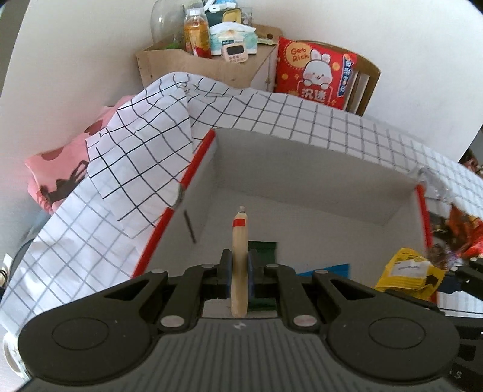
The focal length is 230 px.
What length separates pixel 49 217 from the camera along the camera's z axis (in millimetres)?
294

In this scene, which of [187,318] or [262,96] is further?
[262,96]

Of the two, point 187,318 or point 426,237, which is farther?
point 426,237

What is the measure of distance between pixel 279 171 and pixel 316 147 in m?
0.060

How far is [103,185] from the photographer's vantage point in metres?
0.319

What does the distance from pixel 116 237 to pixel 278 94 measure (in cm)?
47.2

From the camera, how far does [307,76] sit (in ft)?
2.737

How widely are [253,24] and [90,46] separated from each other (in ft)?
2.606

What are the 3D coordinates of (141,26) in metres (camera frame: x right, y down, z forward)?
(-0.292, -0.520, 0.471)

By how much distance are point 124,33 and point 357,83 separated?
984 mm

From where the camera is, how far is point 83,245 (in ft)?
0.884

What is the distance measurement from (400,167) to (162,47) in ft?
2.252

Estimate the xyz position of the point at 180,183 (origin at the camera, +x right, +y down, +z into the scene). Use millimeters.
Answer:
(-56, -17, 213)

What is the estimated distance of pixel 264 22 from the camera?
0.821m

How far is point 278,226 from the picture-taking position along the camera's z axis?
30.9 centimetres

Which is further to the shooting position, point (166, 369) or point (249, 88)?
point (249, 88)

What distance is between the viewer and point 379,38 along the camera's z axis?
682mm

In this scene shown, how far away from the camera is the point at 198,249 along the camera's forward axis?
288mm

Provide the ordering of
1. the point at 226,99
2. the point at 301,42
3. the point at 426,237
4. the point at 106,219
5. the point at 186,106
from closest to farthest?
the point at 426,237 → the point at 106,219 → the point at 186,106 → the point at 226,99 → the point at 301,42

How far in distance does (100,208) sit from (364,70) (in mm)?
1109

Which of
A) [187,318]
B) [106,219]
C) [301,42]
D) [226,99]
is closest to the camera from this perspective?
[187,318]

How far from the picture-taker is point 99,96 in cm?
45.7

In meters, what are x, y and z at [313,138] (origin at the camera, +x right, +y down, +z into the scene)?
(0.148, -0.125, 0.424)
